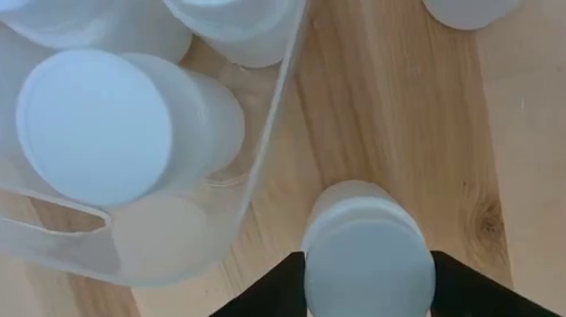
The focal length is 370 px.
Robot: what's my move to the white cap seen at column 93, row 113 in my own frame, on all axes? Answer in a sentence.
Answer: The move is 6.7 centimetres to the left, 4.7 centimetres up and 1.1 centimetres back.
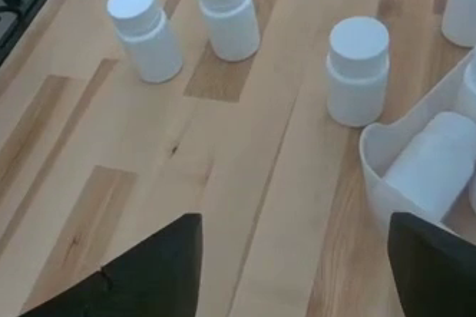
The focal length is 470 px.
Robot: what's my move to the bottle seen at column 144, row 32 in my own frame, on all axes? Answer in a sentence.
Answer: The move is 9.0 centimetres to the left, 1.8 centimetres up and 25.0 centimetres forward.
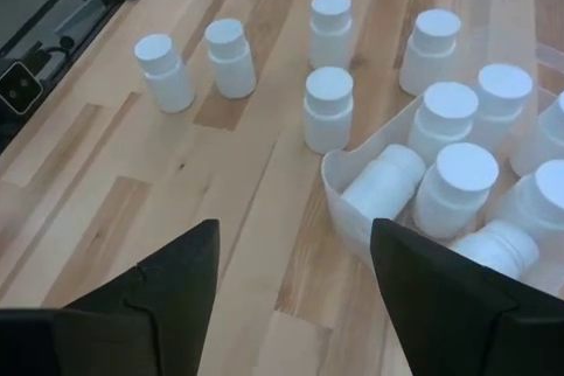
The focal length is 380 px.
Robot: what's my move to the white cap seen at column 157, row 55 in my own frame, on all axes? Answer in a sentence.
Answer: The move is 10.3 centimetres to the left, 3.1 centimetres up and 25.3 centimetres forward.
